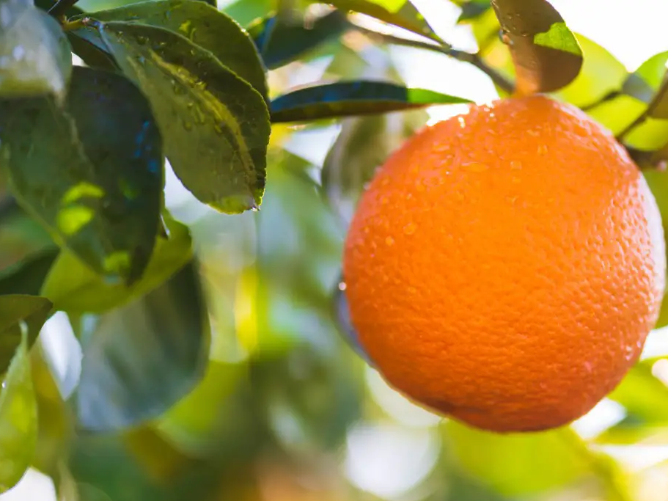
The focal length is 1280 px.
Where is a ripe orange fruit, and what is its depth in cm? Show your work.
Pixel: (507, 265)
Endpoints: (451, 415), (567, 106)
Apparent size = √((567 - 451)² + (415 - 106)²) = 330 px
Physical size ≈ 7.6 cm
Distance = focal length · physical size / apparent size = 1280 · 7.6 / 330 = 29.5 cm
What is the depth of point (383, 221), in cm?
30.1
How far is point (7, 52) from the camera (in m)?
0.220
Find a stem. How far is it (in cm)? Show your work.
Pixel: (444, 51)
Endpoints: (354, 25), (512, 83)
Apparent size = √((512 - 354)² + (83 - 25)²) = 168 px
Physical size ≈ 4.2 cm
Distance = focal length · physical size / apparent size = 1280 · 4.2 / 168 = 32.0 cm
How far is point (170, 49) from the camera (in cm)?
25.4
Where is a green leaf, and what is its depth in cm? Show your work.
Pixel: (353, 100)
Endpoints: (270, 106), (465, 100)
Apparent size = √((465 - 270)² + (106 - 100)²) = 195 px
Physical size ≈ 4.7 cm
Distance = focal length · physical size / apparent size = 1280 · 4.7 / 195 = 30.9 cm
